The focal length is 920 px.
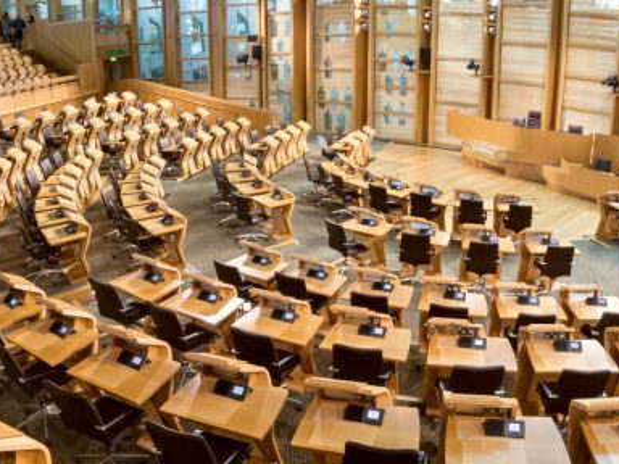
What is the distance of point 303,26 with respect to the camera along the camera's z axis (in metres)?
24.8

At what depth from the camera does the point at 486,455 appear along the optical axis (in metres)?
6.28

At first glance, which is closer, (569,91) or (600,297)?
(600,297)

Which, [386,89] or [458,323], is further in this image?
[386,89]

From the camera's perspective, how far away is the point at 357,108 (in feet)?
80.3

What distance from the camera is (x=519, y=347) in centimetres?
832

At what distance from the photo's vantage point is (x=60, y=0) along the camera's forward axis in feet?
86.3

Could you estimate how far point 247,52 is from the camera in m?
25.8

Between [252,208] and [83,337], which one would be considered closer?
[83,337]

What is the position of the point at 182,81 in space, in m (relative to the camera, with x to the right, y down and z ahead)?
(-3.62, -4.35, 26.81)

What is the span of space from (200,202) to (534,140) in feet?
25.2

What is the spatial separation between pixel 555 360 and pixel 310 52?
17997 millimetres

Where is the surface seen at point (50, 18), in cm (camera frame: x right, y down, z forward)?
(-732, -608, 2663)

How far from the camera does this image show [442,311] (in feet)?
30.3

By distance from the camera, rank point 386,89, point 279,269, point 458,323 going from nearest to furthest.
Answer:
point 458,323, point 279,269, point 386,89

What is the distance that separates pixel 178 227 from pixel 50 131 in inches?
390

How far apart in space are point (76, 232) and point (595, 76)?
490 inches

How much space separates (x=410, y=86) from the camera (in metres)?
23.7

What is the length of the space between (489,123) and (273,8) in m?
7.40

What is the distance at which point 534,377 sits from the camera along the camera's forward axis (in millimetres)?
8127

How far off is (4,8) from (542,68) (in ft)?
59.8

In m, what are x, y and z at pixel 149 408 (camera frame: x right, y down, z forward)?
(-1.35, 1.49, 7.87)

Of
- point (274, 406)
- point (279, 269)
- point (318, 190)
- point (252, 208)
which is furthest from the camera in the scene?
point (318, 190)
